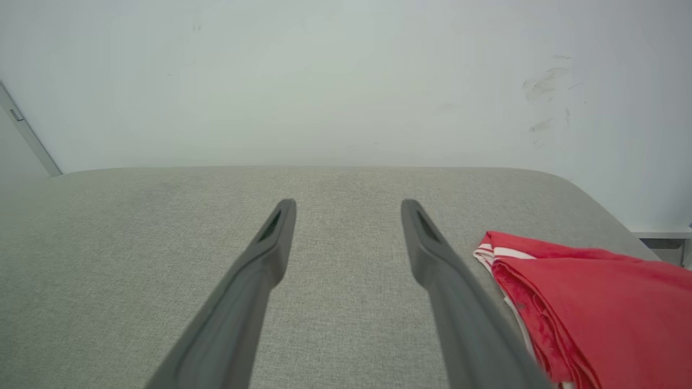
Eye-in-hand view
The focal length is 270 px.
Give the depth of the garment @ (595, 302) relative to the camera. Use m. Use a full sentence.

The garment @ (595, 302) is at a depth of 0.19 m.

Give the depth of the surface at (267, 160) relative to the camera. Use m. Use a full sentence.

The surface at (267, 160) is at a depth of 0.70 m.

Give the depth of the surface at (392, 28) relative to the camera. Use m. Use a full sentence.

The surface at (392, 28) is at a depth of 0.52 m.

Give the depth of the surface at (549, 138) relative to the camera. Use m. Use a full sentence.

The surface at (549, 138) is at a depth of 0.59 m.

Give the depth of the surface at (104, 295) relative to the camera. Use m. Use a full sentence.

The surface at (104, 295) is at a depth of 0.26 m.

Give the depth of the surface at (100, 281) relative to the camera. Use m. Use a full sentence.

The surface at (100, 281) is at a depth of 0.28 m.

